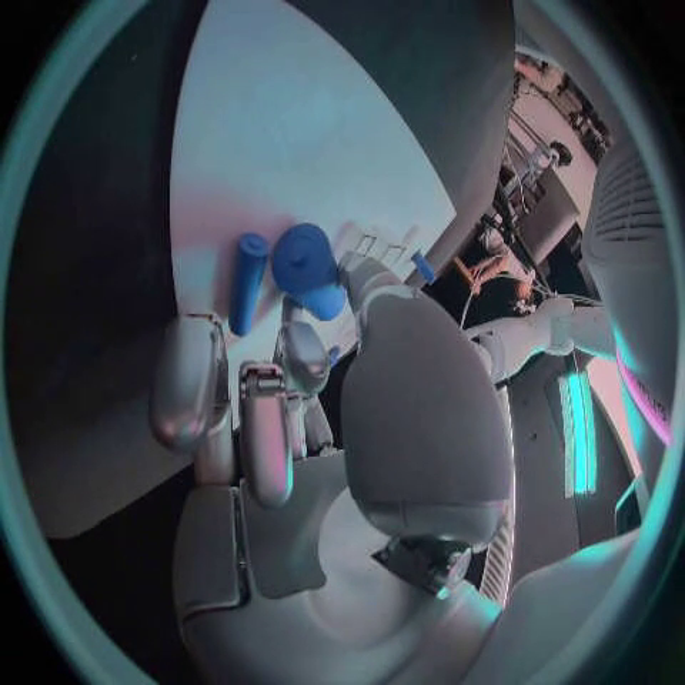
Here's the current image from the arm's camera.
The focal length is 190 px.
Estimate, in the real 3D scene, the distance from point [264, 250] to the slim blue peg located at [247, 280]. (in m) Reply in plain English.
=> Straight-line distance, point [264, 250] to the slim blue peg located at [247, 280]: 0.014 meters.
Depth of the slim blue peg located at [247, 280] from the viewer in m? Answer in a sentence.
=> The camera sees the slim blue peg located at [247, 280] at a depth of 0.081 meters.
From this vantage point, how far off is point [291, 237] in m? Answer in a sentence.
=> The scene depth at point [291, 237] is 0.098 meters.
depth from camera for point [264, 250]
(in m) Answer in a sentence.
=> The camera sees point [264, 250] at a depth of 0.078 meters.
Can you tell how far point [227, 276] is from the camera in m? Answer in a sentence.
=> The image puts point [227, 276] at a depth of 0.088 meters.
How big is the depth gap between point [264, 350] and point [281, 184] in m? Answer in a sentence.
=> The depth gap between point [281, 184] and the farther point [264, 350] is 0.099 meters.
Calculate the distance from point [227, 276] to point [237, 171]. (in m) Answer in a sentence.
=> From point [227, 276] to point [237, 171] it is 0.045 meters.
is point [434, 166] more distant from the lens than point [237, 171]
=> yes
